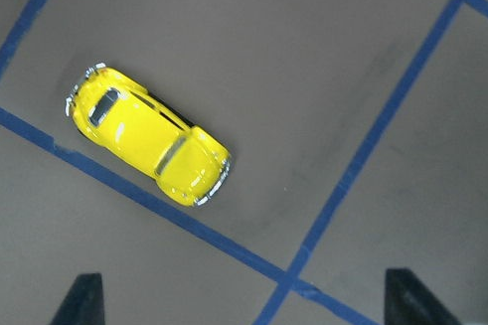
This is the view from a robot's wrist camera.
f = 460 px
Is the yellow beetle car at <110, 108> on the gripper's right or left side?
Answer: Left.
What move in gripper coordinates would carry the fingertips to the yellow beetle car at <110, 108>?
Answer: Left: 0.072 m, up: 0.050 m and forward: 0.129 m.
